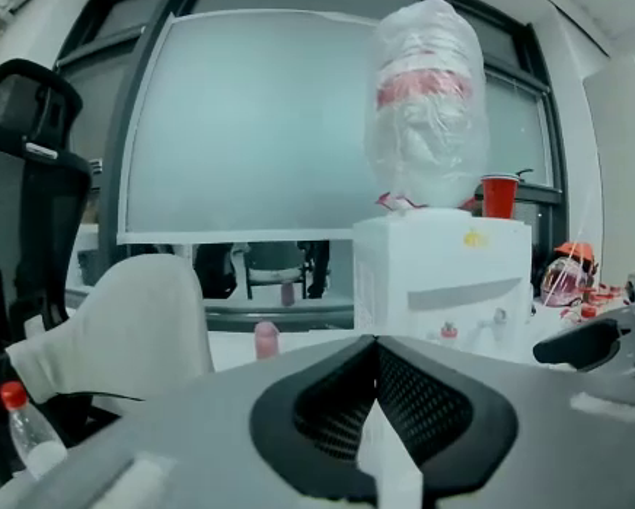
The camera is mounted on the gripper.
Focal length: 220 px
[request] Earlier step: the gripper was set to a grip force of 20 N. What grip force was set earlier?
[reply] The grip force was set to 20 N.
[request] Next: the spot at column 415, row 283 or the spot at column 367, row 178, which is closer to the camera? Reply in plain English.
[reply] Between the spot at column 415, row 283 and the spot at column 367, row 178, the one that comes first in depth is the spot at column 415, row 283.
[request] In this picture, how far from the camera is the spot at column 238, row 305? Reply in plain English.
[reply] From where the picture was taken, the spot at column 238, row 305 is about 112.1 cm away.
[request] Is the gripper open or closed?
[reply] It looks closed.
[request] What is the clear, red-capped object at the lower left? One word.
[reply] Bottle
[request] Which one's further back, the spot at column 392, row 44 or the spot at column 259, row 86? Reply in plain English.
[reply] In this photo, of the spot at column 392, row 44 and the spot at column 259, row 86, the more distant one is the spot at column 259, row 86.
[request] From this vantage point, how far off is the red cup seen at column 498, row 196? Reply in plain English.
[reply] The estimated depth of the red cup seen at column 498, row 196 from the camera is 30.3 cm.
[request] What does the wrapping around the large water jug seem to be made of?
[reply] Clear plastic.
